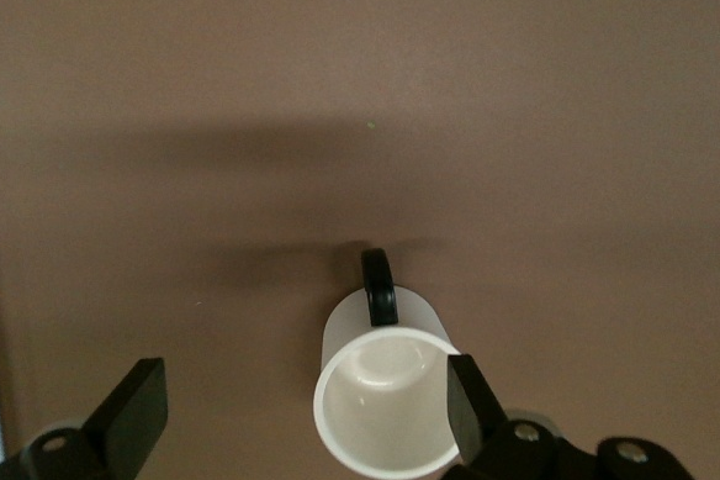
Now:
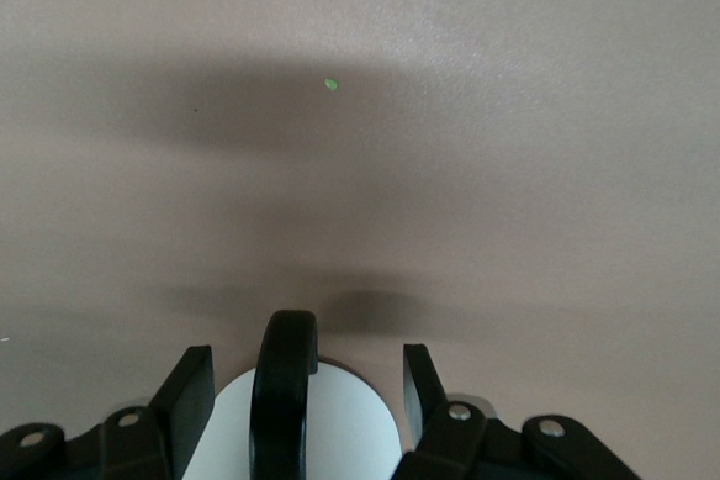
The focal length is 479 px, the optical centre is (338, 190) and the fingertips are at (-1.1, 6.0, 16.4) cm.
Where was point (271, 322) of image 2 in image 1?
[365, 255]
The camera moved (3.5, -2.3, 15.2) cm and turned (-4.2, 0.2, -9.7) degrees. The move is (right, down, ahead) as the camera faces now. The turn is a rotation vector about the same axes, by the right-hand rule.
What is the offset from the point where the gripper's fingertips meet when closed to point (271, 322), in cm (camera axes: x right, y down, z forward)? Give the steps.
In image 1: (365, 255)
Lens distortion: small
Corrected for the turn = (365, 255) rotated by (4.2, -0.2, 9.7) degrees = (355, 223)
Shift in y = 223 − 322 = -99 px
Pixels from centre = 223 − 190 = 33 px
Depth = (focal length × move down − pixels from centre × move ahead) / shift = (479 × (-2.3) − 33 × 15.2) / (-99) = (-1101.7 − 501.6) / (-99) = -1603.3 / (-99) = 16.2 cm
Right of the camera = (x − centre x) × depth / focal length = (271 − 338) × 16.2 / 479 = -2.3 cm
Down from the camera = (y − centre y) × depth / focal length = (322 − 190) × 16.2 / 479 = 4.5 cm
Offset = (right, down, depth) − fingertips = (-2.3, 4.5, 16.2) − (-1.1, 6.0, 16.4) = (-1.2, -1.5, -0.2) cm
Would closing now pinch that exact spot? maybe
